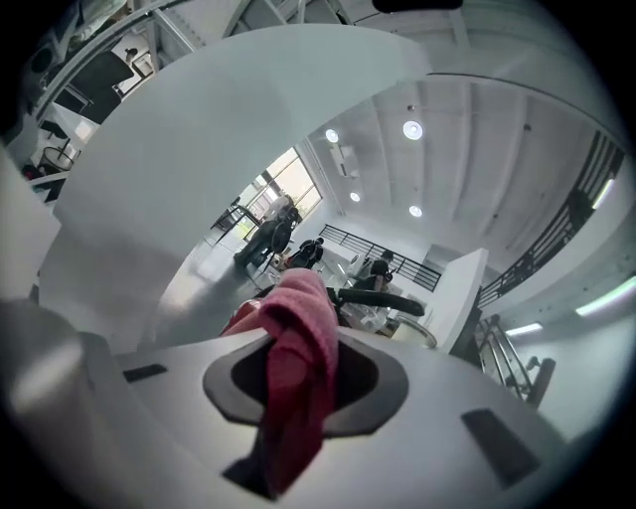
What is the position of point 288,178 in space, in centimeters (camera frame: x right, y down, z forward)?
(-127.2, -355.1, 664.9)

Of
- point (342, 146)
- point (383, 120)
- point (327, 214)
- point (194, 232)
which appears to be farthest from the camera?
point (327, 214)

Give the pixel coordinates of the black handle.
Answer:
(383,300)

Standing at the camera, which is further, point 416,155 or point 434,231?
point 434,231

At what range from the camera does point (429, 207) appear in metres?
5.164

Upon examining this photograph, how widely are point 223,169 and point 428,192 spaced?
676.0 centimetres

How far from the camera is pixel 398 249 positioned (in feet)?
19.439

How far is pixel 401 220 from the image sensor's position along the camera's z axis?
6490mm

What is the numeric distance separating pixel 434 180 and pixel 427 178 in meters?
0.264

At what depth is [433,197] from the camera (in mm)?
4755

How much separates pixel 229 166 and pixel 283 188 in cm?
713.9

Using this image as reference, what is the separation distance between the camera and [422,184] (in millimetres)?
4665

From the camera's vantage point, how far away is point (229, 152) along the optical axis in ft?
0.733

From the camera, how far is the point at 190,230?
0.230 metres

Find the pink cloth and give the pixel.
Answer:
(301,374)

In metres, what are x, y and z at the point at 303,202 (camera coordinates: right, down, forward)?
(-0.599, -2.558, 7.307)

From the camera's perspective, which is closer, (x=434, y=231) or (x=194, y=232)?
(x=194, y=232)

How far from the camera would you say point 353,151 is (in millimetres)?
5245

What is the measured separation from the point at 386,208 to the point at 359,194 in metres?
1.446
